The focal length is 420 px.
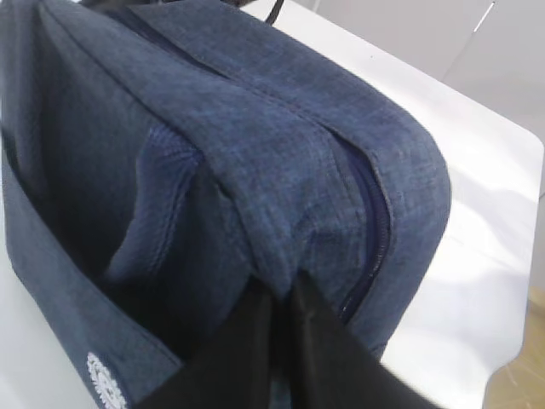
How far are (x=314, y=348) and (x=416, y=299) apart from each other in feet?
1.016

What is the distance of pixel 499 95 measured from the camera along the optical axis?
32.65 inches

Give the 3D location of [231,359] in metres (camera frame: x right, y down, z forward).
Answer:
(-0.007, 0.030, 0.075)

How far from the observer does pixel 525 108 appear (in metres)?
0.833

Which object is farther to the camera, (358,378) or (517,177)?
(517,177)

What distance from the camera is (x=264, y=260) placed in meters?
0.097

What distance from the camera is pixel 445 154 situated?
20.41 inches

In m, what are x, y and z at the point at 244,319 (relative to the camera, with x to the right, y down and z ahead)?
(-0.006, 0.027, 0.089)

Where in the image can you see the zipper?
[375, 229]

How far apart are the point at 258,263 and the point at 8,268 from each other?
0.248 meters

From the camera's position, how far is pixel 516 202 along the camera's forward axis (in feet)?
1.633

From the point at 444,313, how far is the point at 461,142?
0.887ft

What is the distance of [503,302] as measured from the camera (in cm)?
38.8

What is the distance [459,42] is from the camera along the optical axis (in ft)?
2.576

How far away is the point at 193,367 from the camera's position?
0.073m

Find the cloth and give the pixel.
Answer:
[255, 128]

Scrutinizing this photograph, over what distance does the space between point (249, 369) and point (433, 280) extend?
344 mm

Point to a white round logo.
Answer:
(107, 380)

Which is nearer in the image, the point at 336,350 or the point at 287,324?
the point at 336,350

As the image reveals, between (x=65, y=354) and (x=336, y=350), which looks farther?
(x=65, y=354)
